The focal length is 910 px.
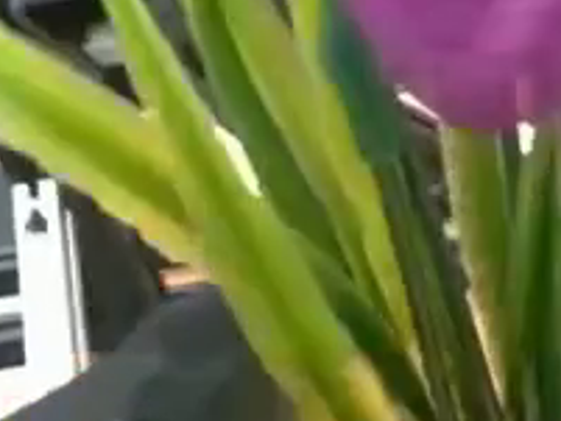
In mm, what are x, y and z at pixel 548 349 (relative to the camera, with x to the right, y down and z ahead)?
(21, 11, 71)

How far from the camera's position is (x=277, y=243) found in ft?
0.238

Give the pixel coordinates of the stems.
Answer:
[411,288]

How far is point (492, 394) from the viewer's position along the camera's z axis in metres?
0.073

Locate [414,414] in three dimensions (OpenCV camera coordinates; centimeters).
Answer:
(1.1, 1.6, 7.5)

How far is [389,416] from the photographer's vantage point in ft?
0.246

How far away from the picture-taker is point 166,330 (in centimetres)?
7.6

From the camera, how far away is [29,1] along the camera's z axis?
18.7 centimetres

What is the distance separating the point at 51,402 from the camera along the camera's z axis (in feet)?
0.222

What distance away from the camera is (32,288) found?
40.5cm

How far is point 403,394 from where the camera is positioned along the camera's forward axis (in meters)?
0.075
